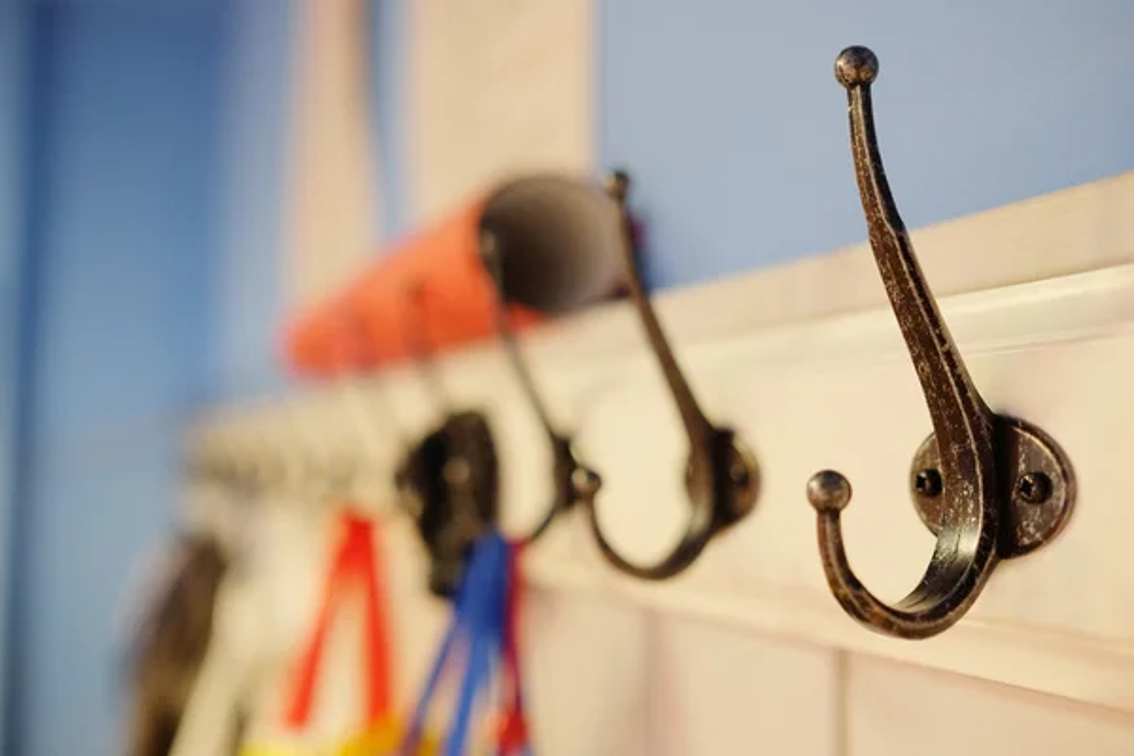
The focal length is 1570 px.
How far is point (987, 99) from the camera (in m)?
0.399
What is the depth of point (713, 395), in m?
0.465
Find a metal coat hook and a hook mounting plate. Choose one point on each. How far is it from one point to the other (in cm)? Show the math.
Metal coat hook: at (966, 445), depth ≈ 34.7 cm
Hook mounting plate: at (1017, 482), depth ≈ 35.1 cm
Difference in the image plane ≈ 1.5 cm
Depth difference = 35.1 - 34.7 = 0.4 cm
Distance = √(difference in the image plane² + depth difference²) = √(1.5² + 0.4²) = 1.6 cm
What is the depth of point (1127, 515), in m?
0.330
